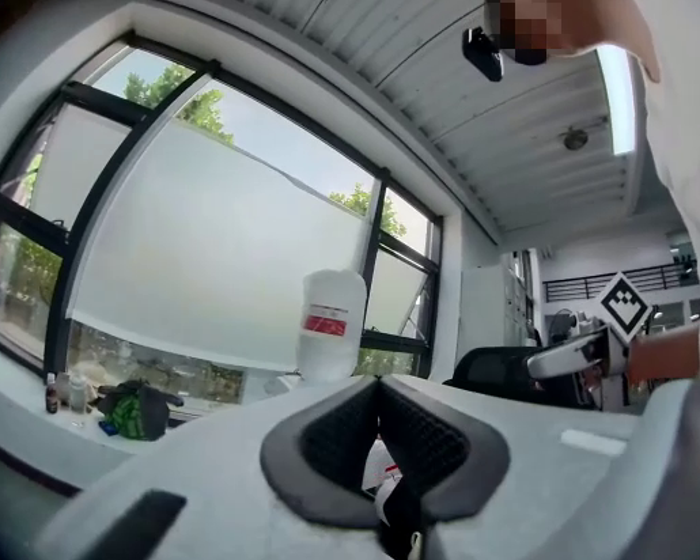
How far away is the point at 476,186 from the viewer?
203.9cm

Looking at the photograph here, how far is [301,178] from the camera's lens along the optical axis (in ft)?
4.571

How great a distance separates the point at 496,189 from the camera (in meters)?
1.966

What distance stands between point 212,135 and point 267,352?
1.413m

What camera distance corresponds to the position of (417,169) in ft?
5.539

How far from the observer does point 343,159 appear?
5.322 ft

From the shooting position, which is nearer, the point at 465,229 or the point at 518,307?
the point at 518,307

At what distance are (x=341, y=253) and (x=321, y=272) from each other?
0.726 m

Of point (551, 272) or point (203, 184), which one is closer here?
point (203, 184)

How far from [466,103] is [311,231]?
1648 millimetres

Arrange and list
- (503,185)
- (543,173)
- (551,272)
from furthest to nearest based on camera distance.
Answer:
1. (551,272)
2. (503,185)
3. (543,173)

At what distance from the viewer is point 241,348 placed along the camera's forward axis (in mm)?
1093

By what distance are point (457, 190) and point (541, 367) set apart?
2.296 m

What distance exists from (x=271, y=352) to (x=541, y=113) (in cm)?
273.5

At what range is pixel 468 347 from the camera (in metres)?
1.566

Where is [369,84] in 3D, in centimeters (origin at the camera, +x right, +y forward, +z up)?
(10.2, 125.3, 155.4)

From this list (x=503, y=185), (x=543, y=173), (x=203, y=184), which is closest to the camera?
(x=203, y=184)

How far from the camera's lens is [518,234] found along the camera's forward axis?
8.185 feet

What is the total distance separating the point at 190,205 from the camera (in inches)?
39.23

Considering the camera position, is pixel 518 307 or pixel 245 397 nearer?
pixel 245 397

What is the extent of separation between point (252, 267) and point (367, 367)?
1.162 meters

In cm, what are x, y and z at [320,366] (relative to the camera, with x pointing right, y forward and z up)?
(-11.6, 73.8, -32.1)

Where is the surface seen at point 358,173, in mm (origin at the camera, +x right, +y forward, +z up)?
(56, 1698, 949)
